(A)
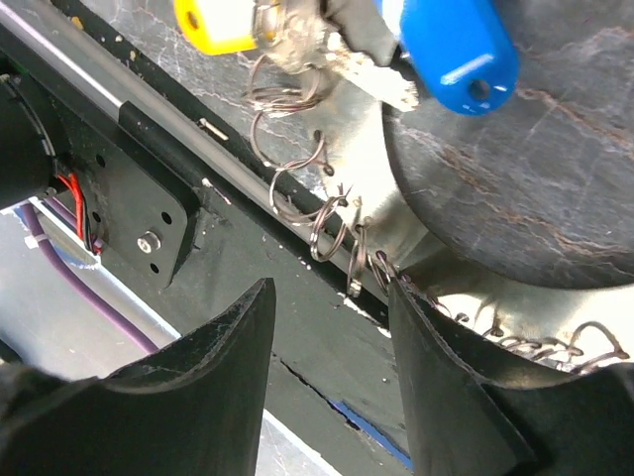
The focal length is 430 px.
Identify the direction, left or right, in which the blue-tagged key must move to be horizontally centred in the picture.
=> Left.
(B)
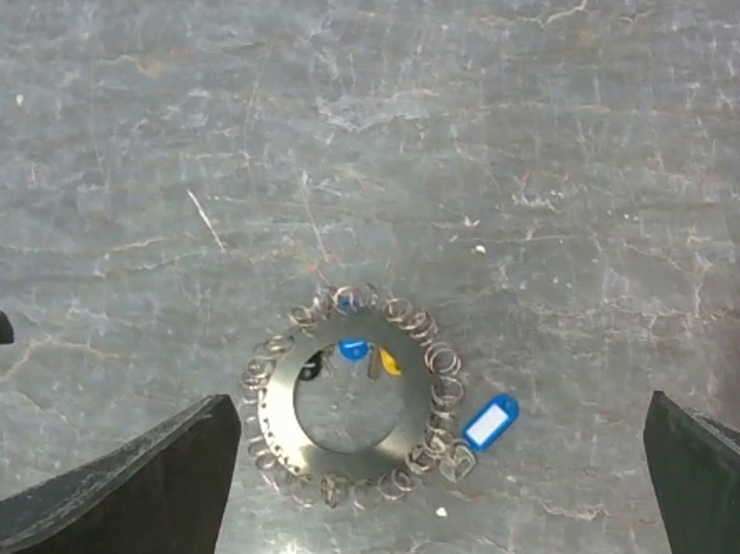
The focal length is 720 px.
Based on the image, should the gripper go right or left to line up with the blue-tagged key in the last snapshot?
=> Right.
